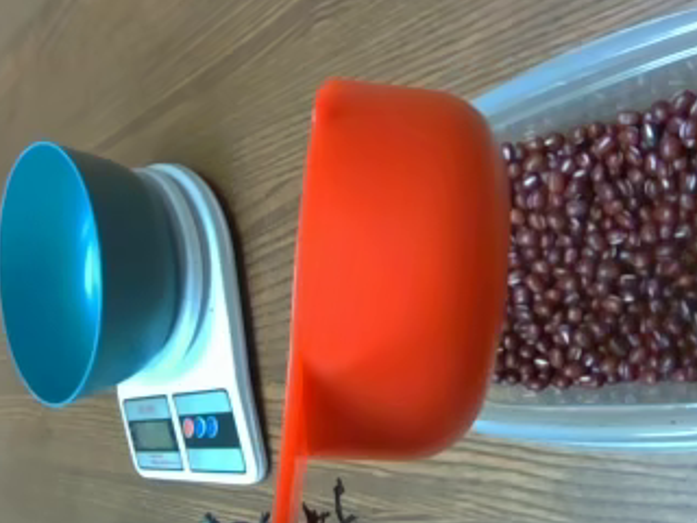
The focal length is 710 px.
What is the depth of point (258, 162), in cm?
44.4
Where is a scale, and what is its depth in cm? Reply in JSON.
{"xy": [188, 412], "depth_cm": 47.7}
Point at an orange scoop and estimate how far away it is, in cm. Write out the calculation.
Location: (406, 195)
Edges: (291, 355), (489, 373)
Size in the image = √((489 − 291)² + (373 − 355)²) = 199 px
Actual size ≈ 2.6 cm
Depth = focal length × actual size ÷ size in the image = 710 × 2.6 ÷ 199 = 9.3 cm
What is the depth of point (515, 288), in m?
0.262
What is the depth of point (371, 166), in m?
0.089
